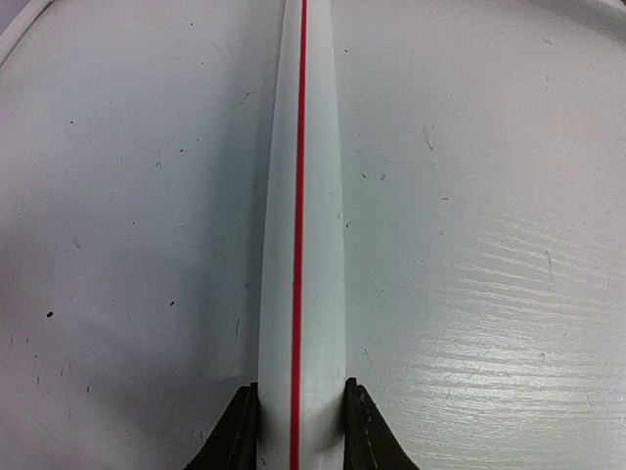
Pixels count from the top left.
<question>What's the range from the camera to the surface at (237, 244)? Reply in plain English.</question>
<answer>Around 122 millimetres.</answer>
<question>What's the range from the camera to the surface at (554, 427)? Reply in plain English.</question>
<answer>Around 80 millimetres.</answer>
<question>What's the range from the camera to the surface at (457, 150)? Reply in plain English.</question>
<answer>Around 125 millimetres.</answer>
